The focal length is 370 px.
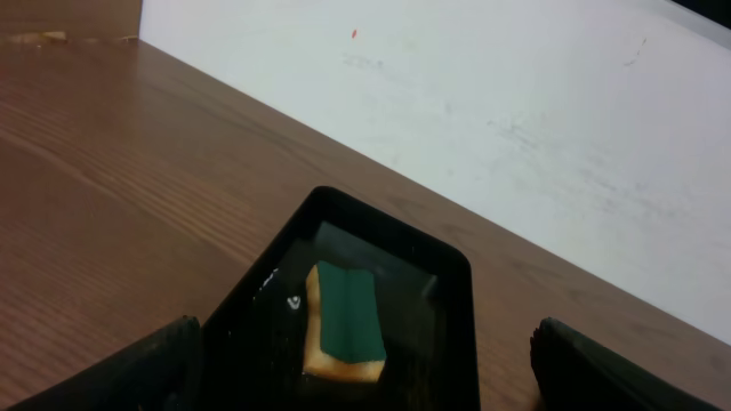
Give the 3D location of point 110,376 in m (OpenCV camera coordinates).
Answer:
(-0.044, 0.029, 0.063)

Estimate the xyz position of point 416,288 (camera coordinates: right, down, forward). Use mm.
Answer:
(52, 87, 394)

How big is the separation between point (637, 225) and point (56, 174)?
73.8cm

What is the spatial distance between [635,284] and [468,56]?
474mm

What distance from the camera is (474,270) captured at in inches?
18.53

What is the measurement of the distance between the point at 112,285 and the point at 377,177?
382mm

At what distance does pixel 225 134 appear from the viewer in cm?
49.8

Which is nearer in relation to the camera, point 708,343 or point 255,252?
point 255,252

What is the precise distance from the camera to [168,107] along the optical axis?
1.620 ft

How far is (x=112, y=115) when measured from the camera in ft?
1.409

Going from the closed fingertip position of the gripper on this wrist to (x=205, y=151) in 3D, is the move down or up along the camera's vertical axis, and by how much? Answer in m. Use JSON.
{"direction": "up", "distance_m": 0.100}

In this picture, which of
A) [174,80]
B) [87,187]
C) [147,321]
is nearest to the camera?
[147,321]

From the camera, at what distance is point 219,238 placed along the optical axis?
0.339m

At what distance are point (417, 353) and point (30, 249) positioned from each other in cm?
30.4

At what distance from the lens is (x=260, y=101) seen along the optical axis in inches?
24.88

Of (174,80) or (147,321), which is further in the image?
(174,80)

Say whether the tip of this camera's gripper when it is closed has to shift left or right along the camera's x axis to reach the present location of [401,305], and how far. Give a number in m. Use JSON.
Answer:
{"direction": "right", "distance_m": 0.034}

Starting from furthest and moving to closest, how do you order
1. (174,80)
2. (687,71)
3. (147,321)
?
(174,80)
(687,71)
(147,321)

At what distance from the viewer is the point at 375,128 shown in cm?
57.4

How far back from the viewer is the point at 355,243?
0.414 m

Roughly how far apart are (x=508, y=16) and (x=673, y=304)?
550 mm

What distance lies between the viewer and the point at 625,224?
1.878 feet

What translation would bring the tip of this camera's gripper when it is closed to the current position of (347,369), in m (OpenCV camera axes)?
(-0.013, 0.081, 0.166)

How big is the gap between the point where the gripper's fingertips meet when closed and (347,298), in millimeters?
208

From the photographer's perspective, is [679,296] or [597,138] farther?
[679,296]

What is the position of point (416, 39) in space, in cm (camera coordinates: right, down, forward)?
(6.7, -22.8, 50.6)

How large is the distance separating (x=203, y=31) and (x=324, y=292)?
522mm
